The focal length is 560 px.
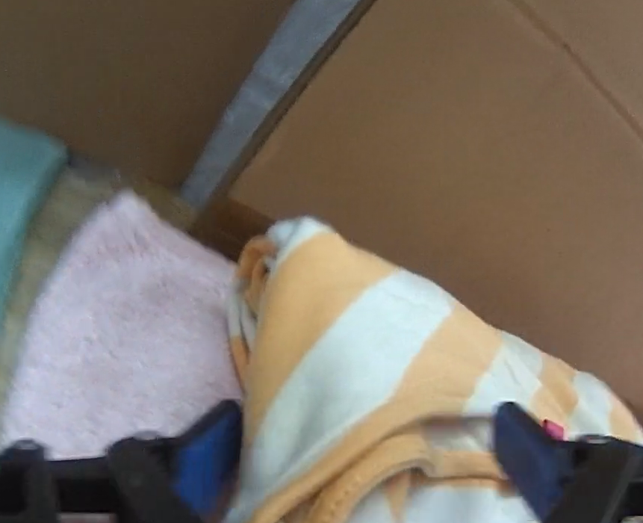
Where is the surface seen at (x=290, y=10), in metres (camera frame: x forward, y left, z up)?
(0.239, 0.016, 0.115)

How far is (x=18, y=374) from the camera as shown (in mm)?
145

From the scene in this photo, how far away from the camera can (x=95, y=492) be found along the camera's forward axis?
3.38 inches

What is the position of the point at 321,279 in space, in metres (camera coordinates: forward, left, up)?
(0.156, 0.000, -0.005)

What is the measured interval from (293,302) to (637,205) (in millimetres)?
222

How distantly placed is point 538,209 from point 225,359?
173 millimetres

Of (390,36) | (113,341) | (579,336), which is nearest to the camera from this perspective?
(113,341)

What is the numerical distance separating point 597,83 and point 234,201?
0.583ft

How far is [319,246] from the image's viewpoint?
16.3 cm

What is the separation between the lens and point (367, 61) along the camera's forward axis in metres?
0.219

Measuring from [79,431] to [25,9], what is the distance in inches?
7.61

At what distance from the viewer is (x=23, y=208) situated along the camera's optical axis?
0.198m

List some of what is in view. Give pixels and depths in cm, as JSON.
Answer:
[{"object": "big brown box", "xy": [622, 78], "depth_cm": 22.9}, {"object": "pink towel", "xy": [114, 317], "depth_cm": 18.0}]

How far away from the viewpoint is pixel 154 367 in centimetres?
17.5

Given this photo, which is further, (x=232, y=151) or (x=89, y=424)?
(x=232, y=151)

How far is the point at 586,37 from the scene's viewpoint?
21.8 centimetres

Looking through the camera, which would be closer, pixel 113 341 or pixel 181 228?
pixel 113 341

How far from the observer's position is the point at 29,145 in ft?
0.767
